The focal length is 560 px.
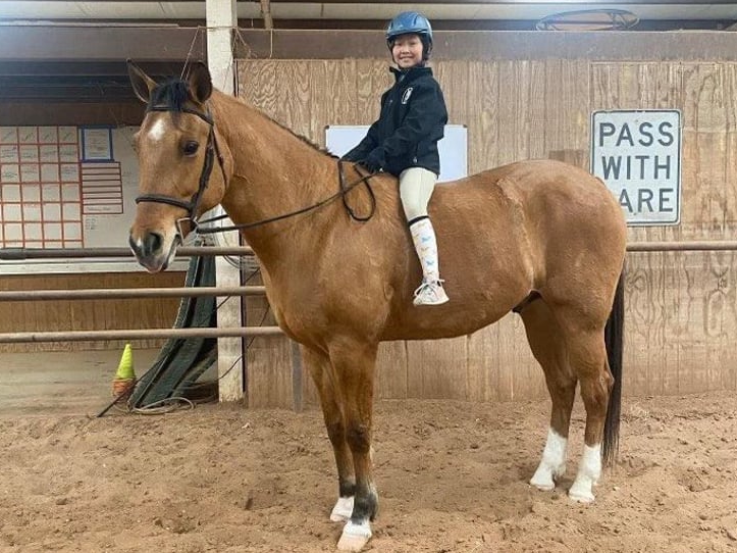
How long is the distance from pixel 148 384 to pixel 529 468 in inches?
107

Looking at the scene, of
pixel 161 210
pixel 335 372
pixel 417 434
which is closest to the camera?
pixel 161 210

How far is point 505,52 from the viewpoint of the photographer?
393 centimetres

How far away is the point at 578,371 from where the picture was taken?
9.31ft

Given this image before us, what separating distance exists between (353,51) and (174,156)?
2.24m

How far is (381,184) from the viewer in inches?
103

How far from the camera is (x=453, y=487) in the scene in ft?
9.57

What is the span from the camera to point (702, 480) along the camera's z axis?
292 cm

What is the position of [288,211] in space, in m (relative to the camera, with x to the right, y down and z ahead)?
(-0.34, -0.28, 2.38)

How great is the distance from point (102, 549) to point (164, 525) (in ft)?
0.89

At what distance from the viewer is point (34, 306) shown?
6197 millimetres

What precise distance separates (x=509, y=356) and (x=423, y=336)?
1650 mm

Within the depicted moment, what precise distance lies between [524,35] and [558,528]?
10.3 ft

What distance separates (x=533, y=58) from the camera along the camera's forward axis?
3951 mm

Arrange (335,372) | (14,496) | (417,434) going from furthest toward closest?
(417,434) > (14,496) > (335,372)

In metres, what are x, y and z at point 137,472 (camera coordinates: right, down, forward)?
(-1.29, 1.10, 3.15)

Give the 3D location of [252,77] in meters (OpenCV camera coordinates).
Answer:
(-0.80, -1.37, 3.83)

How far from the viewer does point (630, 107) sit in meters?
4.02

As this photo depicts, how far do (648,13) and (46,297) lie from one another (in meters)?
7.47

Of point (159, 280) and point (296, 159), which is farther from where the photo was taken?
point (159, 280)

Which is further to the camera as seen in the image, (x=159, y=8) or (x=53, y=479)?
(x=159, y=8)

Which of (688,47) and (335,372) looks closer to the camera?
(335,372)

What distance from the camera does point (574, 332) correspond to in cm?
278
